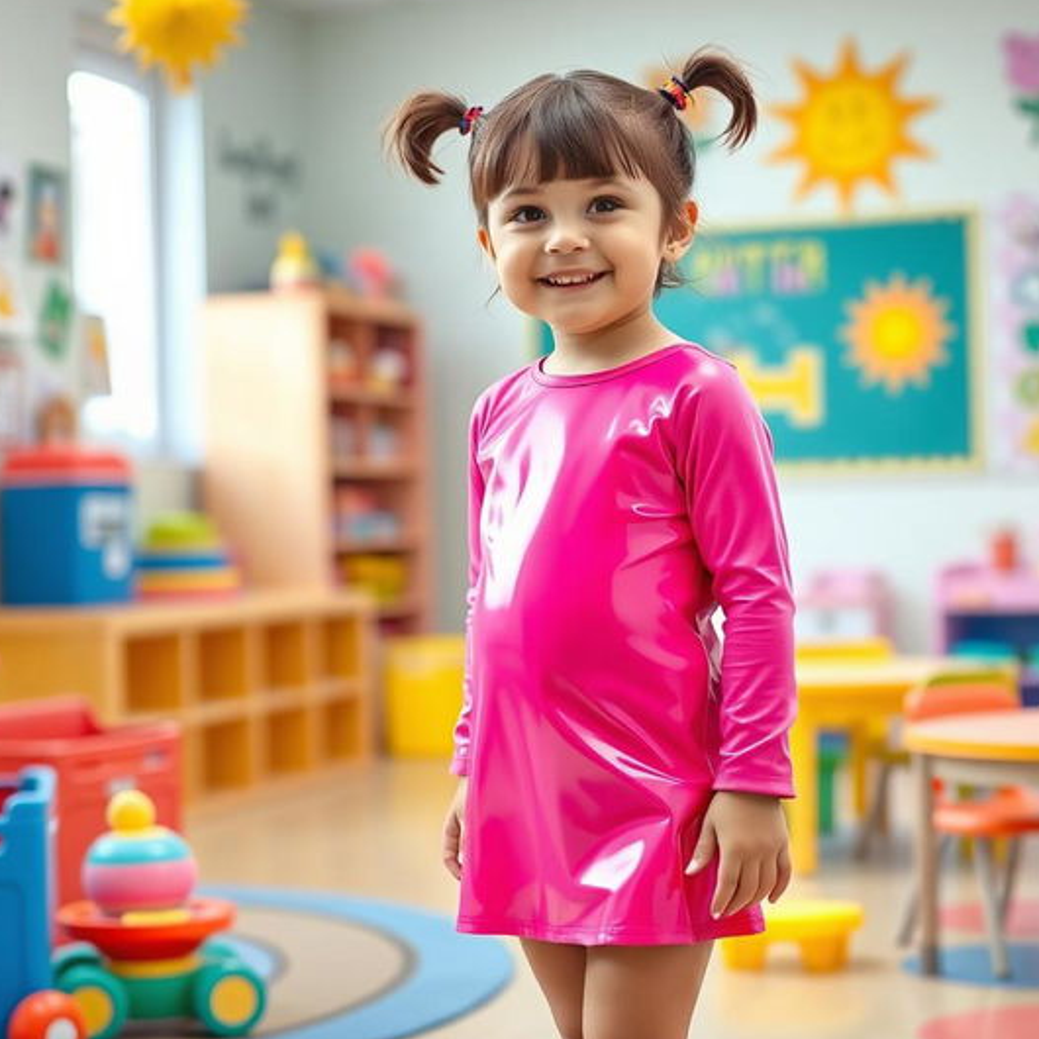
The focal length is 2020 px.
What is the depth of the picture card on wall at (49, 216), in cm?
633.2
